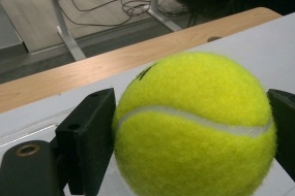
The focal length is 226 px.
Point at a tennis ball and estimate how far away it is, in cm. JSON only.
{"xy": [195, 134], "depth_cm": 7.6}
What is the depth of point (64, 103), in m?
0.330
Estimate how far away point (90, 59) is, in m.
0.440
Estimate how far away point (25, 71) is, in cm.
139.7
